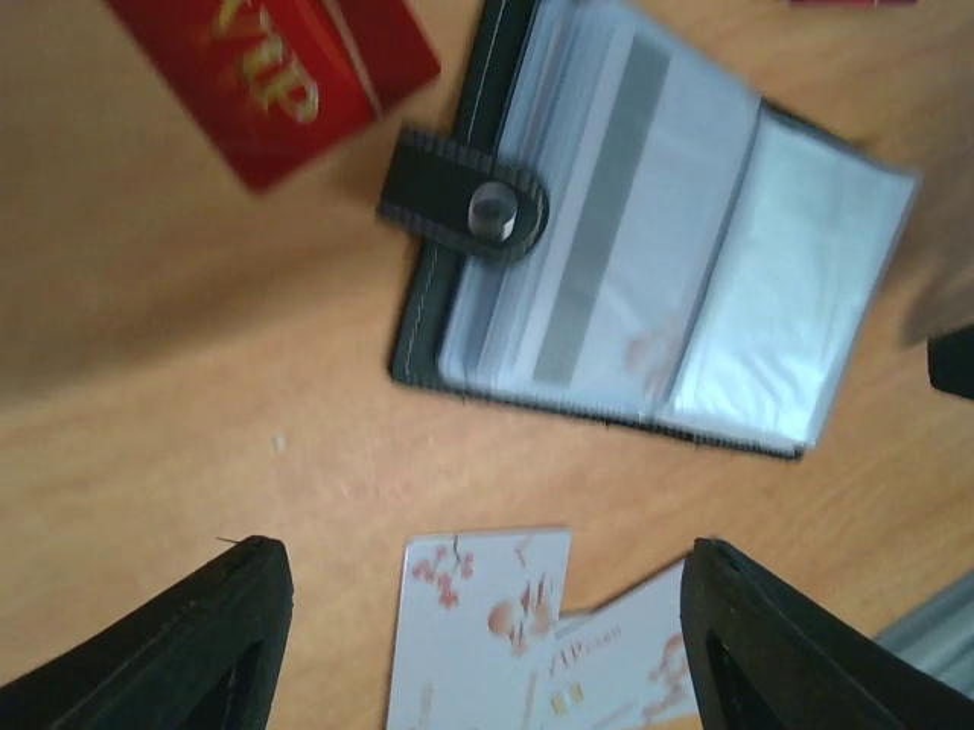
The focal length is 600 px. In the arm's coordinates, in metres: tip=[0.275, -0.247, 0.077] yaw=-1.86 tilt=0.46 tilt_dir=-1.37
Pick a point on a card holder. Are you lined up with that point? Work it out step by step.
Card holder: at (437, 174)
Going straight down, the gripper lands at: (381, 429)
Offset right in the picture ≈ 0.007 m
Offset up in the picture ≈ 0.064 m
Picture right, in the arm's axes = (cos(yaw), sin(yaw)) = (cos(-1.86), sin(-1.86)) = (-0.285, -0.958)
Picture up, in the arm's axes = (-sin(yaw), cos(yaw)) = (0.958, -0.285)
Move = offset right × picture right + offset up × picture up = 0.007 × (-0.285, -0.958) + 0.064 × (0.958, -0.285) = (0.059, -0.025) m
Target = tip + move = (0.275, -0.247) + (0.059, -0.025) = (0.334, -0.272) m
Distance to move = √(0.059² + (-0.025)²) = 0.064 m
Lined up (within 0.02 m)? 0.064 ≥ 0.02, so no
